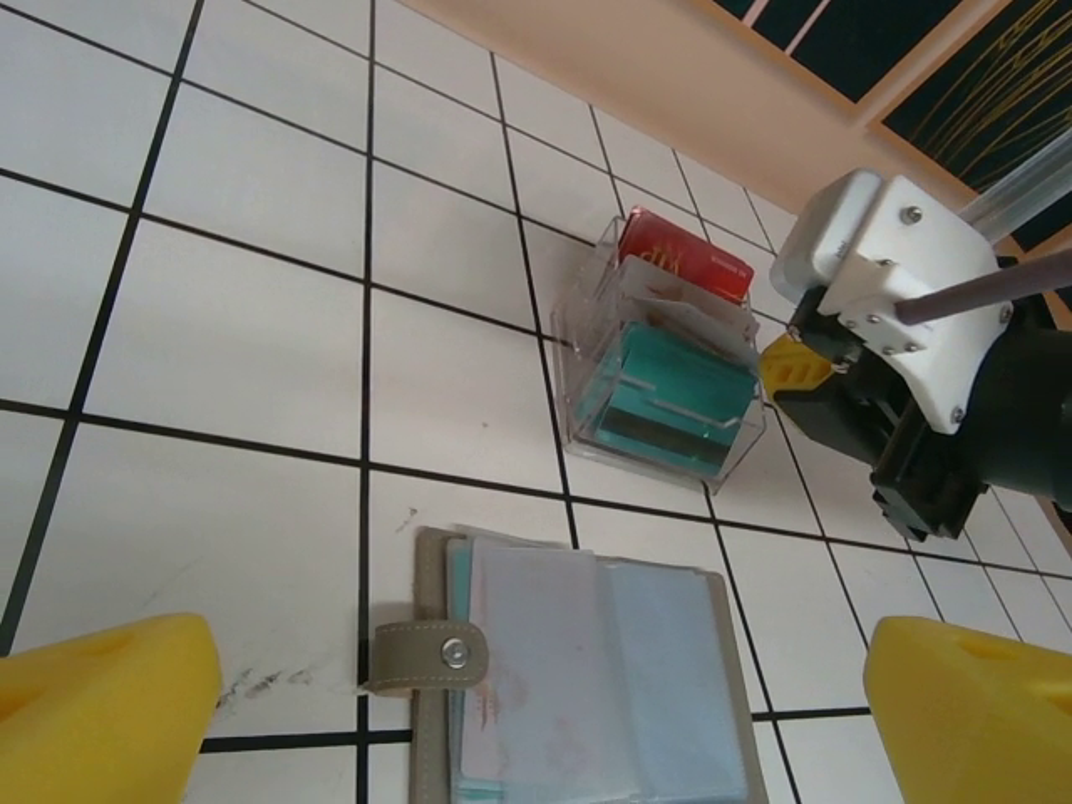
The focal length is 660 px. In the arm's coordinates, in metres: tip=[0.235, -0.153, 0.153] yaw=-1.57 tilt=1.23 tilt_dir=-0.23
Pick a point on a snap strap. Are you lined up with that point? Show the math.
Snap strap: pixel (427, 655)
Going straight down, the gripper lands at: (262, 799)
Error right in the image ~ 0.037 m
Error up in the image ~ 0.042 m
Image right, in the arm's axes = (cos(yaw), sin(yaw)) = (cos(-1.57), sin(-1.57)) = (0.001, -1.000)
Image up, in the arm's axes = (-sin(yaw), cos(yaw)) = (1.000, 0.001)
Move = error right * image right + error up * image up = 0.037 * (0.001, -1.000) + 0.042 * (1.000, 0.001) = (0.042, -0.037) m
Goal = tip + move = (0.235, -0.153) + (0.042, -0.037) = (0.277, -0.190) m
Distance to move = sqrt(0.042**2 + (-0.037)**2) = 0.056 m
Lined up (within 0.02 m)? 0.056 >= 0.02, so no
